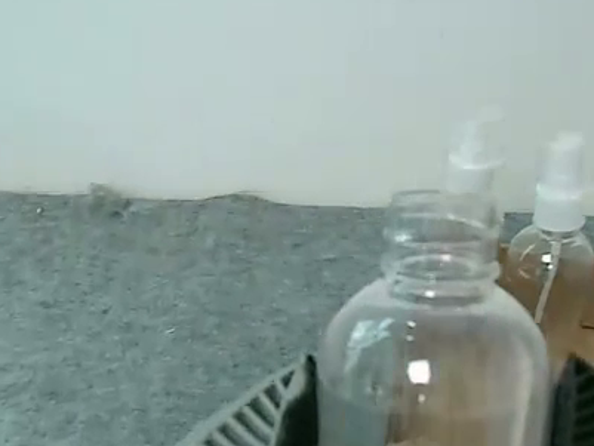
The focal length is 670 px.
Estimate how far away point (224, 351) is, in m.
0.383
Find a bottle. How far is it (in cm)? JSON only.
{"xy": [433, 388], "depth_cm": 11.4}
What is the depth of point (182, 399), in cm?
35.6
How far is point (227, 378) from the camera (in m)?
0.368
